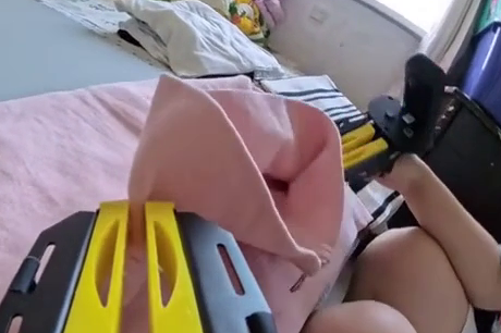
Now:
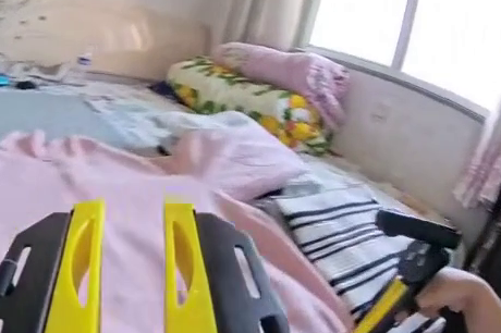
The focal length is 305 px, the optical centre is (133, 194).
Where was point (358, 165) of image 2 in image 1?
[294, 62]
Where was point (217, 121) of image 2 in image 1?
[183, 8]
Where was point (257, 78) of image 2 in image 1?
out of view
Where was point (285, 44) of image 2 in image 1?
out of view
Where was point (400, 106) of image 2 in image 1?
[338, 12]
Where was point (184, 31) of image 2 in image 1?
out of view
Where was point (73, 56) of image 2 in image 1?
out of view
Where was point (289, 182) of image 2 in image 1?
[258, 69]
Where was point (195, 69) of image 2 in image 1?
out of view
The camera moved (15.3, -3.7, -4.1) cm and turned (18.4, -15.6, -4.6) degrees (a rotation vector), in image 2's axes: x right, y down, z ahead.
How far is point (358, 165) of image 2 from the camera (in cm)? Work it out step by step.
Match in image 1: (294, 62)
Lens distortion: too large to triangulate
Depth by eye ≈ 159.3 cm
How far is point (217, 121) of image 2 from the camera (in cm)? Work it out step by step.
Match in image 1: (183, 8)
Lens distortion: too large to triangulate
Depth by eye ≈ 93.0 cm
